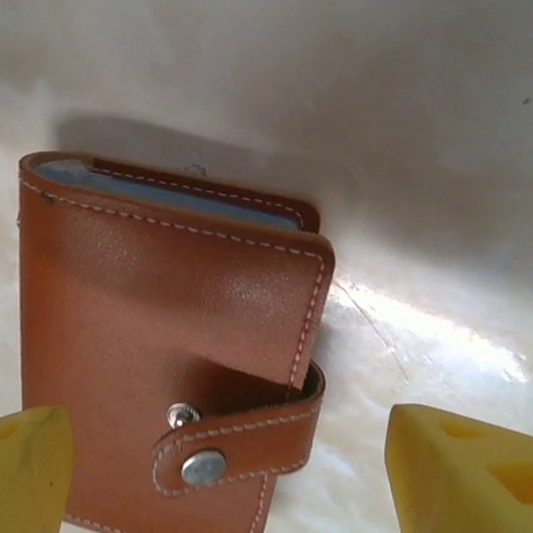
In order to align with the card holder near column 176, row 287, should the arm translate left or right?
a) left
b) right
a
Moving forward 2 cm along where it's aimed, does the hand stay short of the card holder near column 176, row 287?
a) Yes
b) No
a
